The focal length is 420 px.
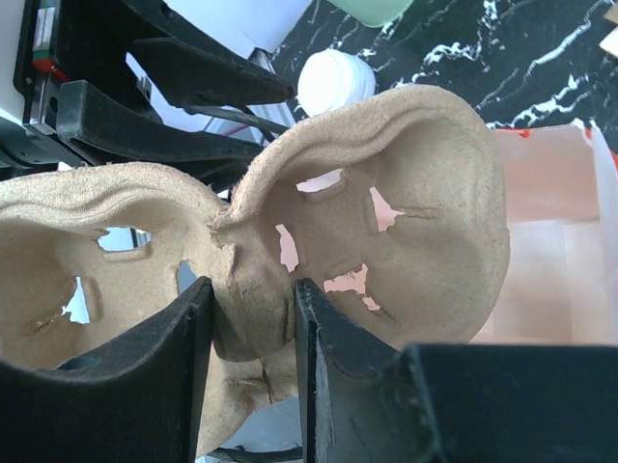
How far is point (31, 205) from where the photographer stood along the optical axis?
126 mm

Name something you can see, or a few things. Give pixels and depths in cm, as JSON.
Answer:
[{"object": "tan moulded-pulp two-cup carrier", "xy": [443, 163], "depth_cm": 15.7}]

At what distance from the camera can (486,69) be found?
1.498ft

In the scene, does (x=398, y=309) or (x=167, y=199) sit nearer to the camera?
(x=167, y=199)

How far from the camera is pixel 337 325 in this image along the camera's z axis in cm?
9.7

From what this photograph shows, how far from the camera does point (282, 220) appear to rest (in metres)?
0.156

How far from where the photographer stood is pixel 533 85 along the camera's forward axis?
424 mm

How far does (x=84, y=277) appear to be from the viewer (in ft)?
0.521

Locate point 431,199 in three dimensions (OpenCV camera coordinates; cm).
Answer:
(4.6, -1.2, 16.5)

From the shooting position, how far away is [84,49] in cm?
16.8

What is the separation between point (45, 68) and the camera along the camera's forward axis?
5.99 inches

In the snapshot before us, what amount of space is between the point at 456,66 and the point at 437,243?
383 millimetres

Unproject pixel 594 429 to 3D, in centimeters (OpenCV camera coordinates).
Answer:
(2.1, 1.4, 3.2)

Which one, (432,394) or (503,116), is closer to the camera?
(432,394)

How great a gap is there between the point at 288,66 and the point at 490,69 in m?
0.340

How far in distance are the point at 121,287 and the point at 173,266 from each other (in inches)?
0.96

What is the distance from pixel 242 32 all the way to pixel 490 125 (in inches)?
17.85

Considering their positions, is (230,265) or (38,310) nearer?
(230,265)
